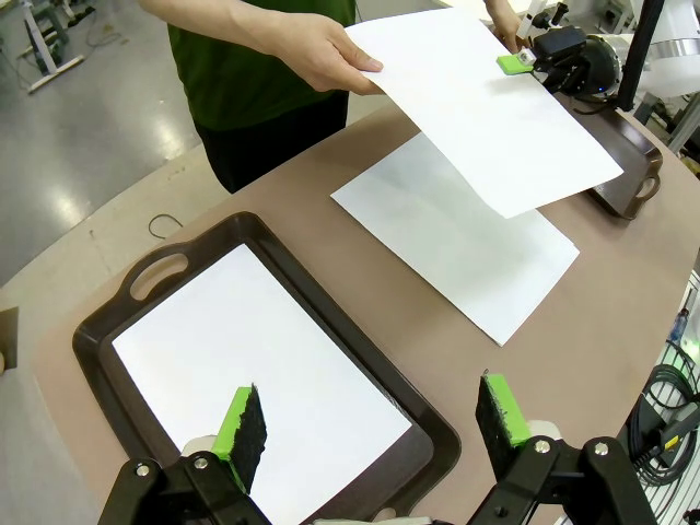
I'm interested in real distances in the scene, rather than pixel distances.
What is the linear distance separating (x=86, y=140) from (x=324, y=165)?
5.973 feet

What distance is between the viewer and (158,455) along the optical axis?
363 mm

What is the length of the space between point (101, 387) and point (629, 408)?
66.7cm

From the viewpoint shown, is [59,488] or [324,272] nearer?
[324,272]

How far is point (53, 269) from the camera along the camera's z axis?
1.365 m

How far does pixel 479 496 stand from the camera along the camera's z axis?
0.369 m

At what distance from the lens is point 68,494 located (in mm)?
980

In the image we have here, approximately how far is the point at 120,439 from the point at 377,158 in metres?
0.504

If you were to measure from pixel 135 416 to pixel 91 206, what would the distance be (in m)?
1.523

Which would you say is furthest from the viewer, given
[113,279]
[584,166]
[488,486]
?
[113,279]

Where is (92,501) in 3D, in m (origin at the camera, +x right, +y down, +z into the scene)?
(-0.888, 0.809, 0.987)

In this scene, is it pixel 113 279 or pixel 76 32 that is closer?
pixel 113 279

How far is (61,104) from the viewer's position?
181.3 cm

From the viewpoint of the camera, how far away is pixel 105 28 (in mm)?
2217

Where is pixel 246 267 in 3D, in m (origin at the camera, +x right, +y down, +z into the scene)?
(-0.125, 0.000, 0.472)

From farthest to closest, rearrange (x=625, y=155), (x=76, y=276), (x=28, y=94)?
1. (x=28, y=94)
2. (x=76, y=276)
3. (x=625, y=155)

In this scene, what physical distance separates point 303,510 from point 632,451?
55.8cm

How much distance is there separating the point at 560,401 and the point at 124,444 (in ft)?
1.666

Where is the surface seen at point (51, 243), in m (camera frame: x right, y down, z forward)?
(-1.328, -0.108, 1.415)

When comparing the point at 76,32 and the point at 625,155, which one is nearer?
the point at 625,155

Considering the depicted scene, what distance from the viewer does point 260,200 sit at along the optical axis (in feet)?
1.724

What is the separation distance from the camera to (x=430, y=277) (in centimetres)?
48.6

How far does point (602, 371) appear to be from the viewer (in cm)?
43.8
